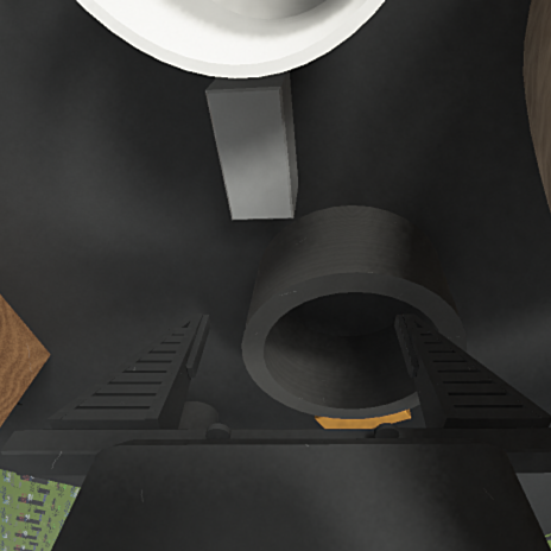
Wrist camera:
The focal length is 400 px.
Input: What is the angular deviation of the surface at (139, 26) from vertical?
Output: Approx. 1 degree
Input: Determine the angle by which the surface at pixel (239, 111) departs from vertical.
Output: Approx. 90 degrees
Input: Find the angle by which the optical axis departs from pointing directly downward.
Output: Approx. 39 degrees
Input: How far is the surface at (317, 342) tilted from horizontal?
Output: Approx. 90 degrees
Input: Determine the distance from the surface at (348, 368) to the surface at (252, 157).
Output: Approx. 13cm
